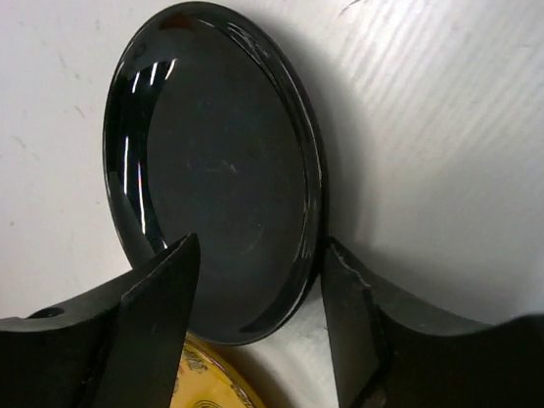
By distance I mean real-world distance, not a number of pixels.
Prompt: What's the distance between the point at x=465, y=181 and the point at x=402, y=161?
Response: 1.9 cm

Prompt: Next, the distance between the point at x=491, y=242 and the point at x=95, y=43.
Response: 23.1 cm

Prompt: From the point at x=187, y=270, how far is the point at x=441, y=306?
Response: 8.4 cm

Prompt: is the point at x=491, y=242 further away than 7.2 cm from cam
Response: yes

